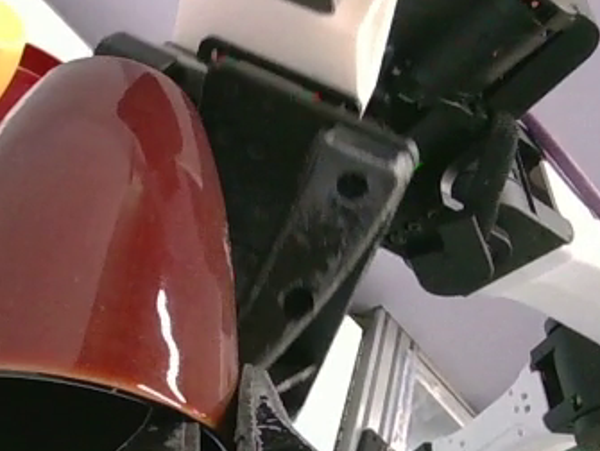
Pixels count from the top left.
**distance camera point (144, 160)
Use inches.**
5 inches

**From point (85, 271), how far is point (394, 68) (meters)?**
0.16 meters

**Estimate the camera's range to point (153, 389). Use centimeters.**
10 centimeters

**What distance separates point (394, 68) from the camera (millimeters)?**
248 millimeters

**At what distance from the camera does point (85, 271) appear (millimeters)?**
112 millimeters

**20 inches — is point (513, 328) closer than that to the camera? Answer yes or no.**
no

